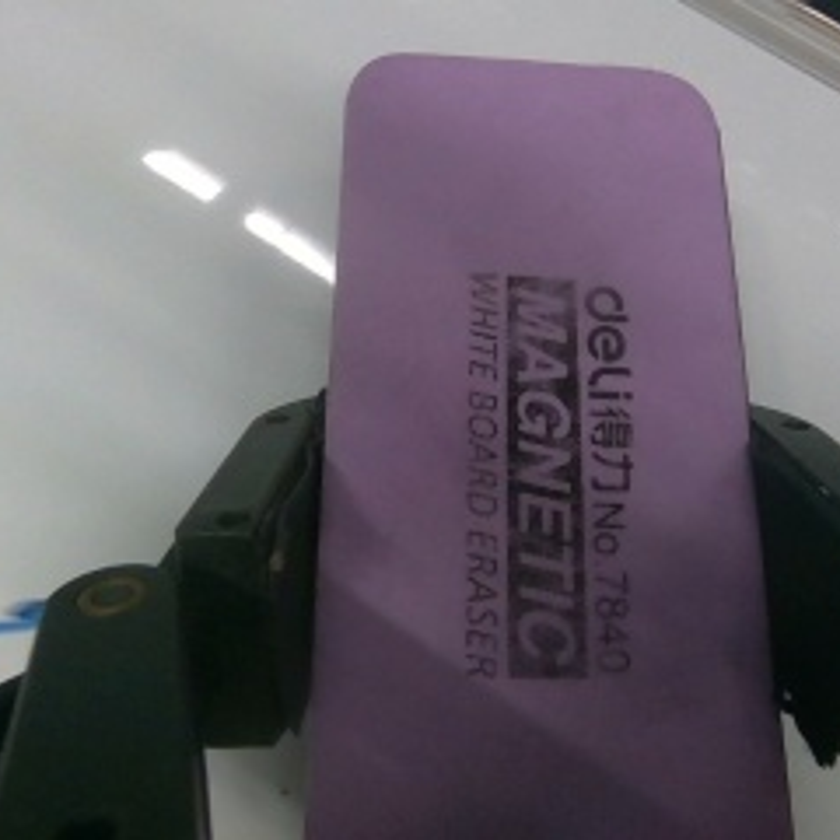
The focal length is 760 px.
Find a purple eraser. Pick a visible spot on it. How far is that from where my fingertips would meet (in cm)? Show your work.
Where the fingertips would meet: pixel (510, 463), depth ≈ 11.2 cm
Purple eraser: pixel (540, 670), depth ≈ 7.4 cm
Ahead = object depth - fingertip depth = 7.4 - 11.2 = -3.8 cm
Right of the fingertips ≈ 0.0 cm
Down from the fingertips ≈ 1.8 cm
Straight-line distance = √(ahead² + right² + down²) = √((-3.8)² + 0.0² + 1.8²) = 4.2 cm
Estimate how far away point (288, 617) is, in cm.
7.0
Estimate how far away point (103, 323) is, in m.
0.117
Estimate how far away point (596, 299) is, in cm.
8.3
